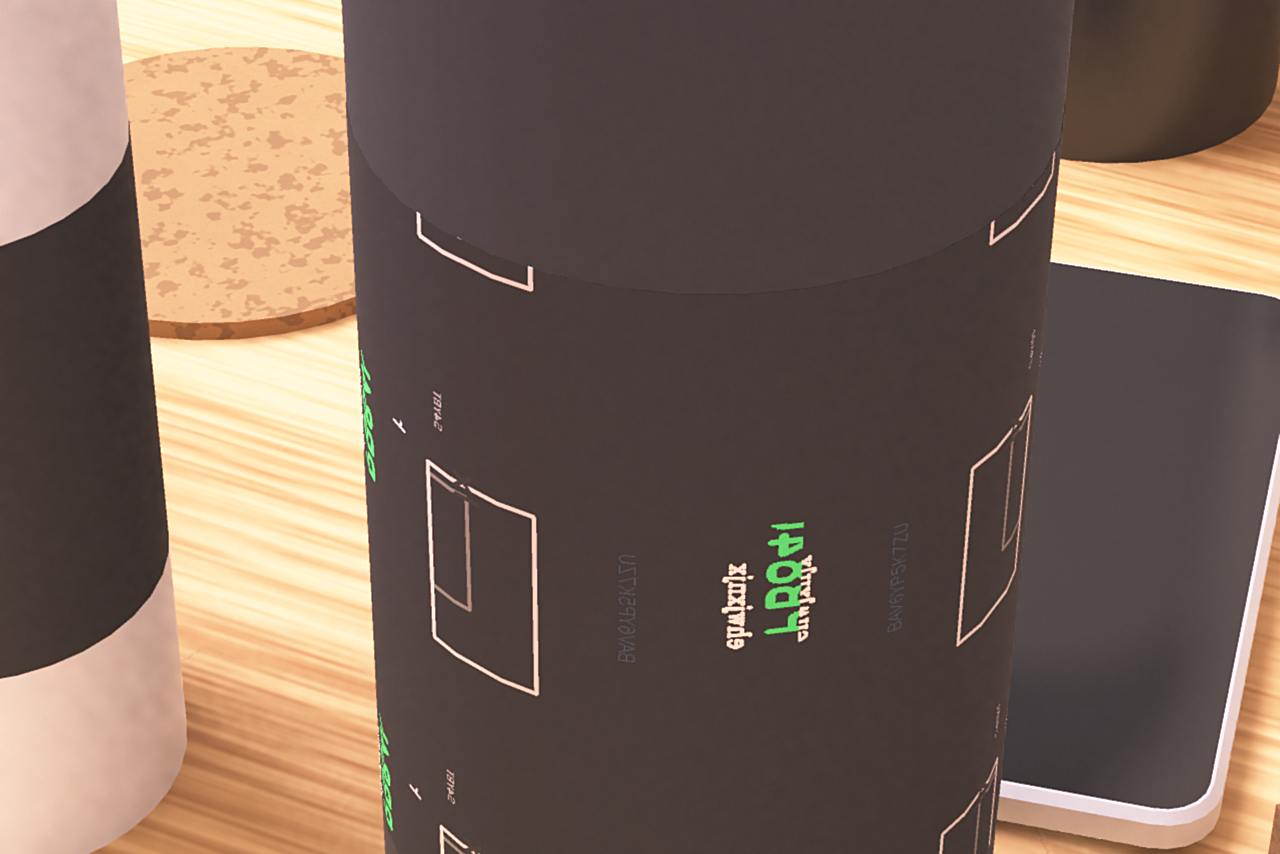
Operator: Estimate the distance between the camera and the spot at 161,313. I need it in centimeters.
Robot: 65.1
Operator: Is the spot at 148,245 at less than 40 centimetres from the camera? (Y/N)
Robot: N.
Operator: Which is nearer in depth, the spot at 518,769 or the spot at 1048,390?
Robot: spot at 518,769
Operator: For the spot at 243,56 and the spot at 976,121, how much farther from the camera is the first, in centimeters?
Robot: 32.8
